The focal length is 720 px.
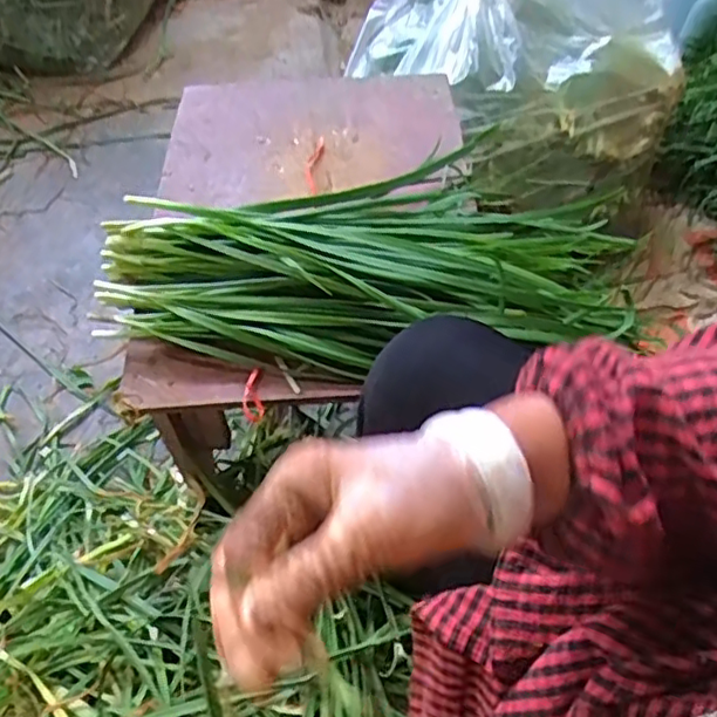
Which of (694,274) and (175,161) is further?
(694,274)

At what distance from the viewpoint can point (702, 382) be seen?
0.33 m

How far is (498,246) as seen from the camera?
0.64 metres

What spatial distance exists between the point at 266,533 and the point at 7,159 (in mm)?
1169

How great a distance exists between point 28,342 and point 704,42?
1289 mm

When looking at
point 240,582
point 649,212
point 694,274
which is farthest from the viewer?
point 649,212

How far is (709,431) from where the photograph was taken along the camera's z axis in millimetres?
317

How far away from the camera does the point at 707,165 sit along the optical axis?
3.825ft

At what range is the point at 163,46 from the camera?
138.4cm

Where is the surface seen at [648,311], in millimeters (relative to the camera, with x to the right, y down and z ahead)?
(421, -69, 1048)

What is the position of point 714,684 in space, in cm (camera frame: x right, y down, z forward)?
(16.3, 15.0, 33.1)

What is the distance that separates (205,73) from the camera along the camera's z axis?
1327mm

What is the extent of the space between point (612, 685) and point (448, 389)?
0.18 m

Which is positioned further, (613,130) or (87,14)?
(87,14)

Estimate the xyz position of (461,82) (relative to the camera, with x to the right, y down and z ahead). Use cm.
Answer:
(13.2, -35.6, 93.1)

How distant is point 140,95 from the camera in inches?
51.45

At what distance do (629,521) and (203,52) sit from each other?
1311mm

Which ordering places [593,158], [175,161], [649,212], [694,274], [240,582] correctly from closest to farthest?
1. [240,582]
2. [175,161]
3. [593,158]
4. [694,274]
5. [649,212]

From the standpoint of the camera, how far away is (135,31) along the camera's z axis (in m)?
1.35

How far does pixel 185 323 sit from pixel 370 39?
2.355ft

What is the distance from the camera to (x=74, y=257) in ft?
3.64

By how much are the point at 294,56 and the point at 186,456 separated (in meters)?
0.90
